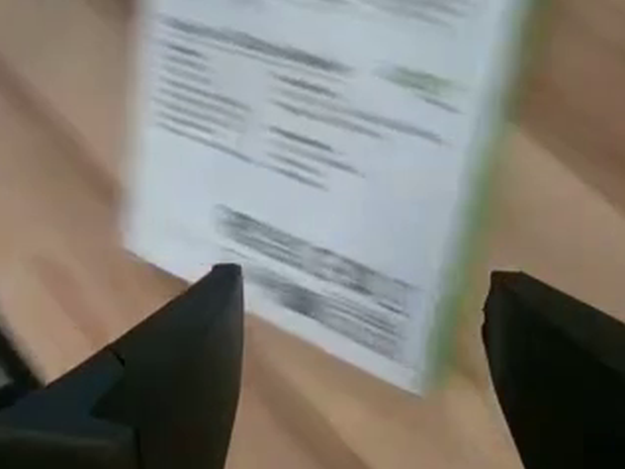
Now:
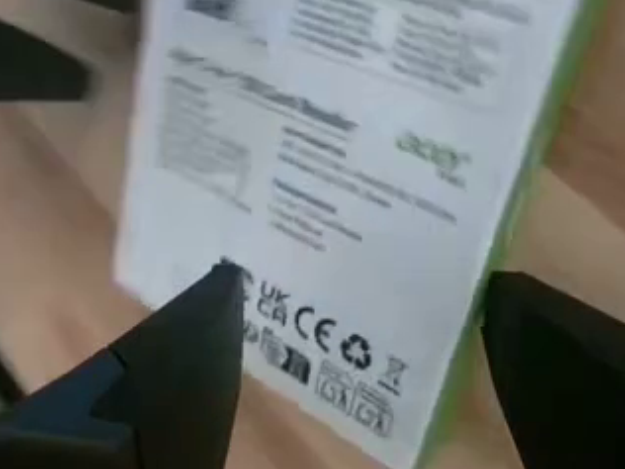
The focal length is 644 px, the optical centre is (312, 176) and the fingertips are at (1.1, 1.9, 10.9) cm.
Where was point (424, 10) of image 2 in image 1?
out of view
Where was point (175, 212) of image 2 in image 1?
[179, 171]
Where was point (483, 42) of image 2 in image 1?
out of view
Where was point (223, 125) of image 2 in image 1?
[222, 83]
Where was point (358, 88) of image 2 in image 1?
[346, 31]
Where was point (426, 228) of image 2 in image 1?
[418, 153]
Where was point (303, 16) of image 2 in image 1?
out of view
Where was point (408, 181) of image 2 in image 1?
[398, 111]
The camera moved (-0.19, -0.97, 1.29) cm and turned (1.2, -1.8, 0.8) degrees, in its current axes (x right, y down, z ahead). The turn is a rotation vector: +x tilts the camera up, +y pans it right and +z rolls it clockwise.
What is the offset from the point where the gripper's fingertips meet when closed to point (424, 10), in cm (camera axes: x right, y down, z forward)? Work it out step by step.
In image 1: out of view, so can't triangulate
Estimated depth ≈ 10.0 cm
Right of the camera = (x - centre x) * depth / focal length = (424 - 312) * 10.0 / 644 = 1.7 cm
Down from the camera = (y - centre y) * depth / focal length = (10 - 176) * 10.0 / 644 = -2.6 cm
Offset = (right, down, depth) - fingertips = (1.7, -2.6, 10.0) - (1.1, 1.9, 10.9) = (0.6, -4.5, -0.9) cm
Would closing now pinch that exact spot? no
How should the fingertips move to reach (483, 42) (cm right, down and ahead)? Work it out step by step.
In image 1: out of view, so can't triangulate
Estimated depth ≈ 9.6 cm
Right of the camera = (x - centre x) * depth / focal length = (483 - 312) * 9.6 / 644 = 2.5 cm
Down from the camera = (y - centre y) * depth / focal length = (42 - 176) * 9.6 / 644 = -2.0 cm
Offset = (right, down, depth) - fingertips = (2.5, -2.0, 9.6) - (1.1, 1.9, 10.9) = (1.4, -3.9, -1.3) cm
Would closing now pinch that exact spot? no
